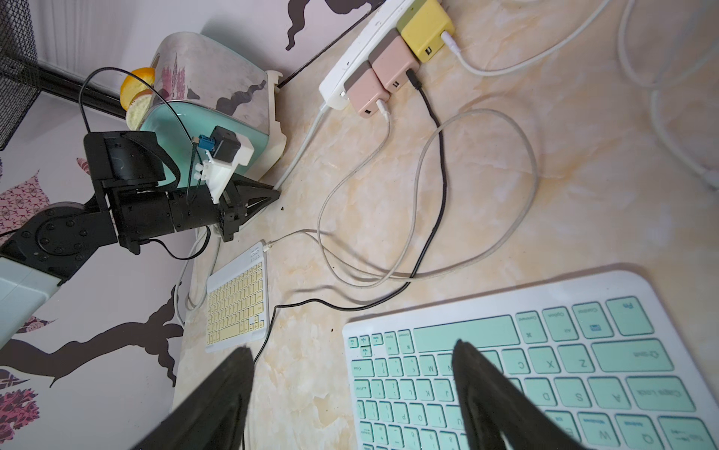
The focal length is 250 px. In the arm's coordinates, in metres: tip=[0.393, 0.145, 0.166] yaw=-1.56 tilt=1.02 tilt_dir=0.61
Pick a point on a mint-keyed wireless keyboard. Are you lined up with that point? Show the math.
Mint-keyed wireless keyboard: at (580, 339)
Where the gripper would land if it went straight down: (480, 332)
Error right in the image ≈ 0.060 m
Error up in the image ≈ 0.000 m
Image right, in the arm's axes = (cos(yaw), sin(yaw)) = (cos(-1.56), sin(-1.56)) = (0.011, -1.000)
Image up, in the arm's axes = (-sin(yaw), cos(yaw)) = (1.000, 0.011)
Move = error right × image right + error up × image up = 0.060 × (0.011, -1.000) + 0.000 × (1.000, 0.011) = (0.001, -0.060) m
Goal = tip + move = (0.393, 0.145) + (0.001, -0.060) = (0.394, 0.085) m
Distance to move = √(0.001² + (-0.060)²) = 0.060 m
Lined up (within 0.02 m)? 0.060 ≥ 0.02, so no
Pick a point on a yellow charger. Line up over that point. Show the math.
Yellow charger: at (423, 24)
Where the gripper would land if it went straight down: (480, 332)
Error right in the image ≈ -0.002 m
Error up in the image ≈ 0.278 m
Image right, in the arm's axes = (cos(yaw), sin(yaw)) = (cos(-1.56), sin(-1.56)) = (0.011, -1.000)
Image up, in the arm's axes = (-sin(yaw), cos(yaw)) = (1.000, 0.011)
Move = error right × image right + error up × image up = -0.002 × (0.011, -1.000) + 0.278 × (1.000, 0.011) = (0.278, 0.005) m
Goal = tip + move = (0.393, 0.145) + (0.278, 0.005) = (0.671, 0.150) m
Distance to move = √(0.278² + 0.005²) = 0.278 m
Lined up already (within 0.02 m)? 0.278 ≥ 0.02, so no
